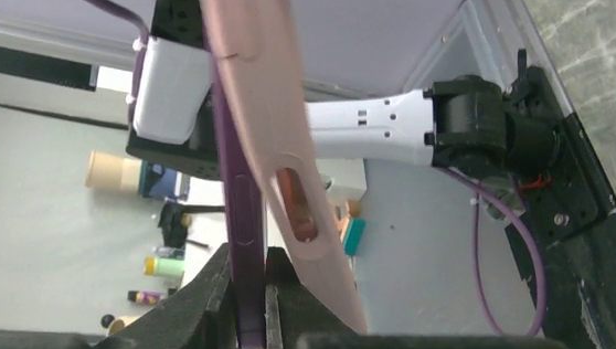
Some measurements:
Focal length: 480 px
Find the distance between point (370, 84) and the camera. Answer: Close to 860 millimeters.
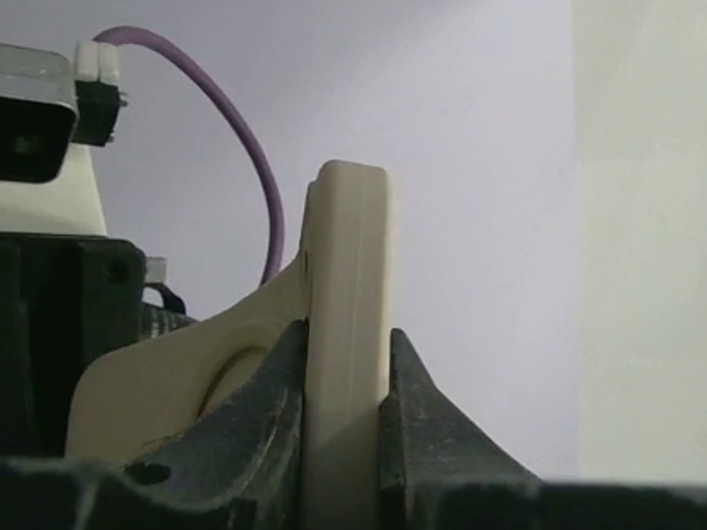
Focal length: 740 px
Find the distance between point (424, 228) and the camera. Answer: Close to 893 millimeters.
